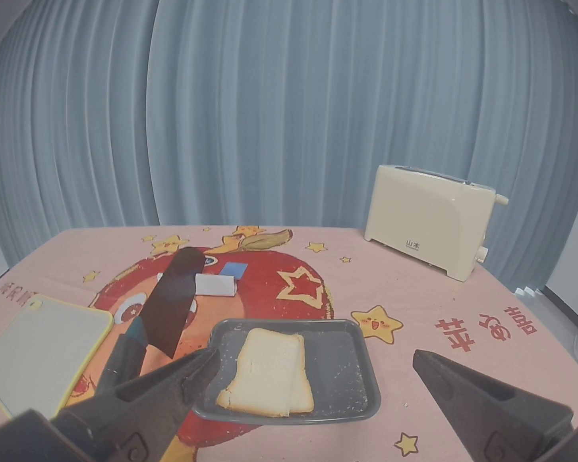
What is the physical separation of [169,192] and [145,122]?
1.185 ft

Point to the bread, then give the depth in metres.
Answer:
(265, 370), 0.147 metres

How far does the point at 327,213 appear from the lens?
98.8 cm

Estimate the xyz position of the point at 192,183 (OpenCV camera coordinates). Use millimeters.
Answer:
(-461, -231, 950)

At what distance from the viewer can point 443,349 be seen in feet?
0.546

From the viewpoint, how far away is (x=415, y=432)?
3.88 inches

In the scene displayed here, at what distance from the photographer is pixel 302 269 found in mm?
325

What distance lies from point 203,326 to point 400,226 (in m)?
0.353

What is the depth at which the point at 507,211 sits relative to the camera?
0.896 m

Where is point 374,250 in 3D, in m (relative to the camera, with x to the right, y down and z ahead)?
(0.166, 0.036, 0.380)

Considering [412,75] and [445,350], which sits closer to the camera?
[445,350]

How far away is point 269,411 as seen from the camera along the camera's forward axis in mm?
117

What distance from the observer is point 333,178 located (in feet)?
3.046

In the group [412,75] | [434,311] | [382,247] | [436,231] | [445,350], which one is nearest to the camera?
[445,350]

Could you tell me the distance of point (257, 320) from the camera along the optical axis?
213 millimetres

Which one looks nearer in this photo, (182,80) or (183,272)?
(183,272)

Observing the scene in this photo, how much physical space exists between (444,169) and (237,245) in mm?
1055

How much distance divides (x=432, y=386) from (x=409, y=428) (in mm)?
102
